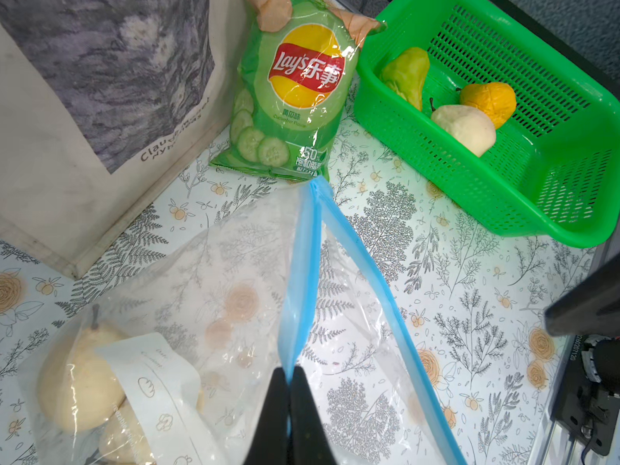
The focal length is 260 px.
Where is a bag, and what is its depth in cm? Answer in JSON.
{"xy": [299, 62], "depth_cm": 27.3}
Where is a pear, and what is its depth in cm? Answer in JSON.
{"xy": [80, 390], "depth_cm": 21.1}
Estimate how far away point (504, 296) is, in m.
0.367
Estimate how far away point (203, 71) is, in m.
0.267
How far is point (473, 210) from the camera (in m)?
0.380
